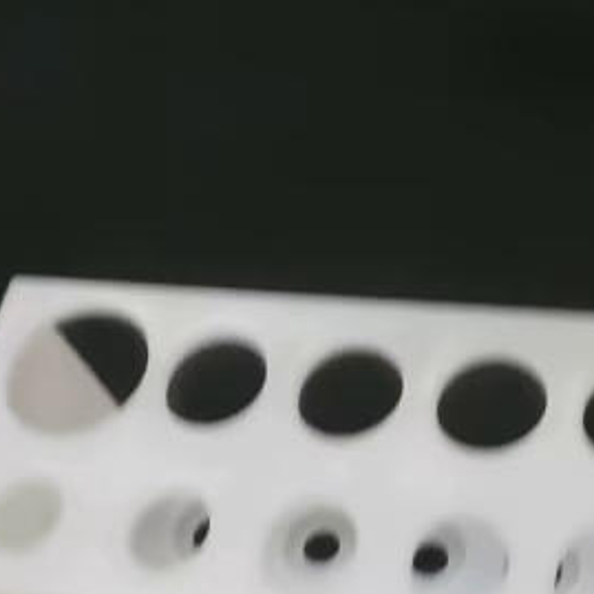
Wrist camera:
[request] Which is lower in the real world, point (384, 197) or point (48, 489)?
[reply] point (384, 197)
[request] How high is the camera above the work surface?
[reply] 30.6 cm
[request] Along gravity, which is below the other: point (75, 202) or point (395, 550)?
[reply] point (75, 202)
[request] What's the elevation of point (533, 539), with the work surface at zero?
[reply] 8.7 cm
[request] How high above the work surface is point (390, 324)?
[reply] 8.7 cm
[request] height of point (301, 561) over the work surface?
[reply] 8.2 cm
